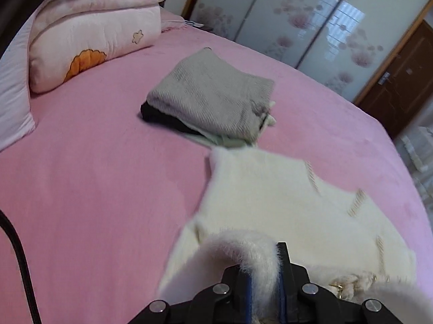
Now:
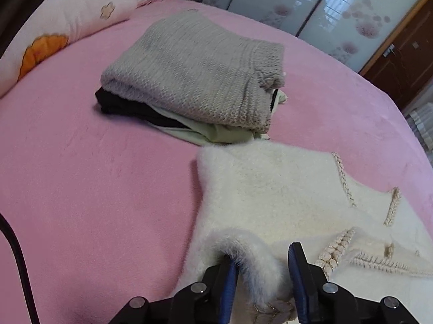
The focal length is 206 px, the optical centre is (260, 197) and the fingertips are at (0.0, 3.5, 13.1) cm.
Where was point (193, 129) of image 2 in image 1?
[207, 137]
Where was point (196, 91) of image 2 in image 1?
[211, 113]
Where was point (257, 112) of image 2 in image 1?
[249, 129]
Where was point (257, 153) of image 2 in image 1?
[248, 155]
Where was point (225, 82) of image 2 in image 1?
[230, 107]
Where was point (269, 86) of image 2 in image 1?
[259, 112]
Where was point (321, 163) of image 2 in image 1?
[294, 165]
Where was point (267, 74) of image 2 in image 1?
[258, 104]
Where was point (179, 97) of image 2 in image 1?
[201, 116]
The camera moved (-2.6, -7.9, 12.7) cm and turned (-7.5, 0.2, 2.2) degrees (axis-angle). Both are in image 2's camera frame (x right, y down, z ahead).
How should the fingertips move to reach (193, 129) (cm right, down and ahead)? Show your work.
Match in image 1: (207, 137)
Lens distortion: small
With the camera's turn undone = (207, 137) rotated by (7.5, -0.2, -2.2) degrees = (201, 109)
Disparity in y = 109 - 129 = -20 px
Pixels from centre = 109 - 197 = -88 px
Depth = (focal length * move down - pixels from centre * move ahead) / disparity = (206 * (-7.9) - (-88) * 12.7) / (-20) = (-1627.4 - (-1117.6)) / (-20) = -509.8 / (-20) = 25.5 cm
Right of the camera ~ -9.1 cm
Down from the camera ~ -9.1 cm
From the fingertips = (right, down, depth) - fingertips = (-9.1, -9.1, 25.5) - (0.0, 3.5, 13.1) = (-9.1, -12.6, 12.4) cm
Would the fingertips close on that exact spot? no
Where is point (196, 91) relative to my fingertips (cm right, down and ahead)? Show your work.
Match in image 1: (211, 113)
Lens distortion: too large to triangulate
Depth ~ 22.8 cm
Right of the camera ~ -8.1 cm
Down from the camera ~ -13.5 cm
From the fingertips = (right, down, depth) - fingertips = (-8.1, -13.5, 22.8) - (0.0, 3.5, 13.1) = (-8.1, -17.0, 9.7) cm
Would the fingertips close on that exact spot? no
